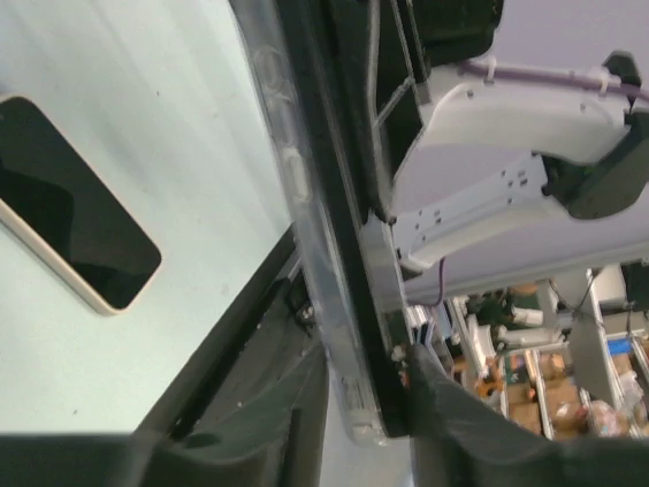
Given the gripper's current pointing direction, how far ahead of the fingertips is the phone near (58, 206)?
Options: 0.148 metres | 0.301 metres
0.148 metres

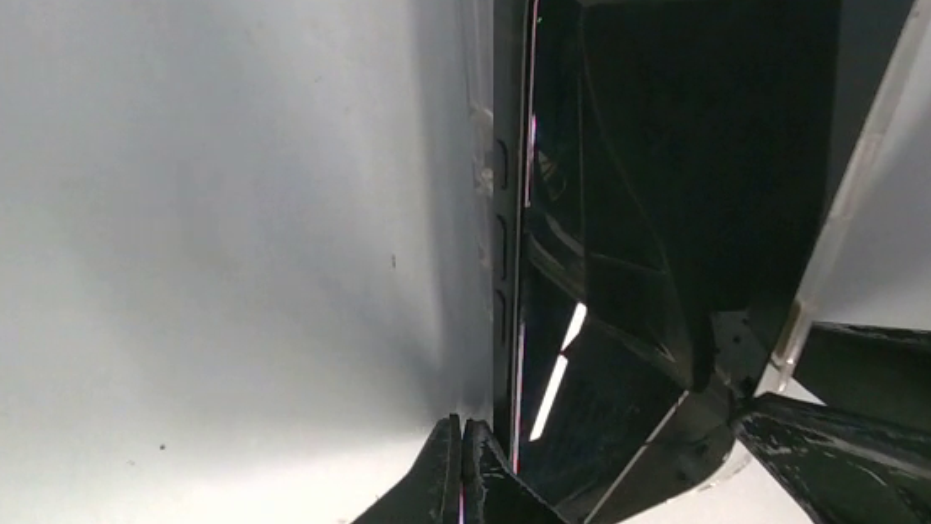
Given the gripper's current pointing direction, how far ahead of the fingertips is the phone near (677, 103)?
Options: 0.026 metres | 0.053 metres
0.026 metres

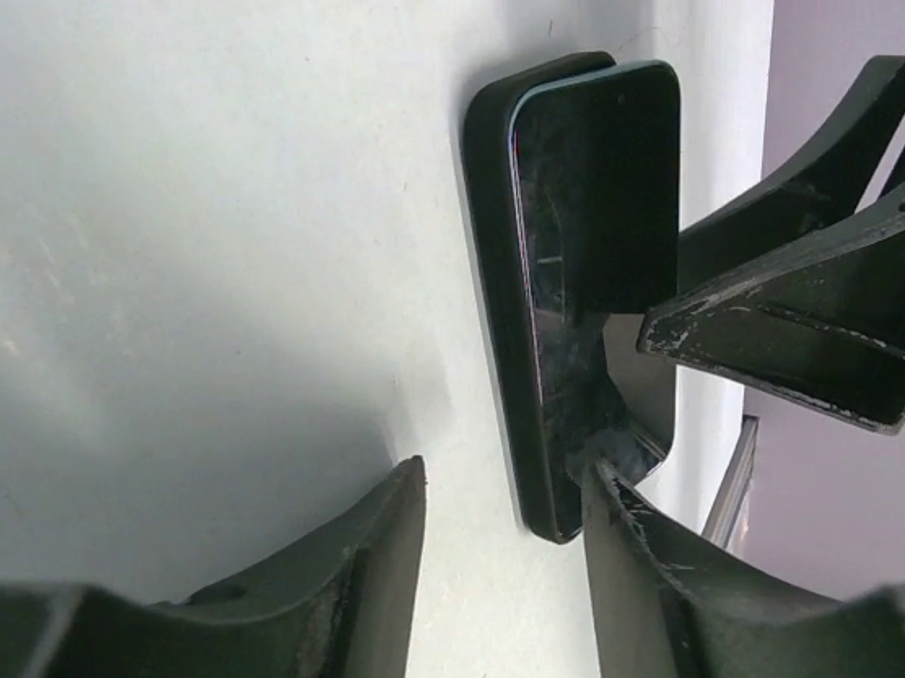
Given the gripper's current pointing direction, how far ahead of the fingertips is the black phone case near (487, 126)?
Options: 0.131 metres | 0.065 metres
0.065 metres

